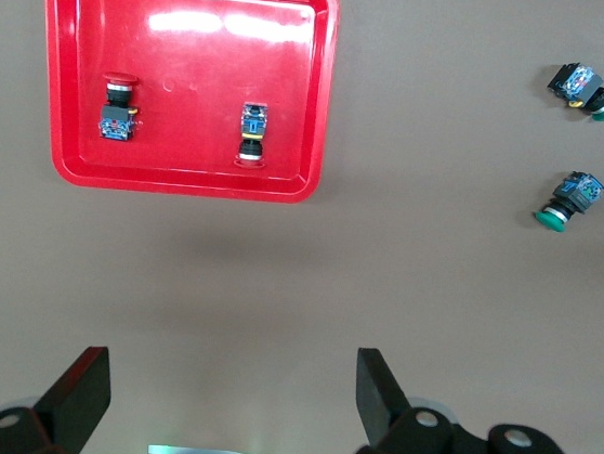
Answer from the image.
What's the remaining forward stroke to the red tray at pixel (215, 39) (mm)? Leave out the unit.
363
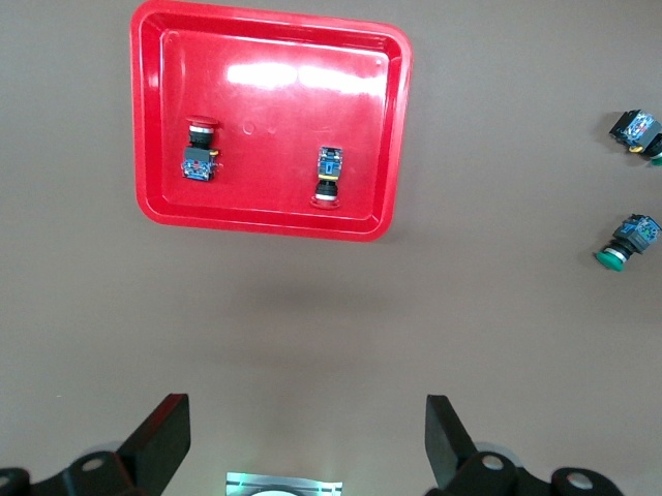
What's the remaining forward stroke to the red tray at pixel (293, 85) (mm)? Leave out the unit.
364
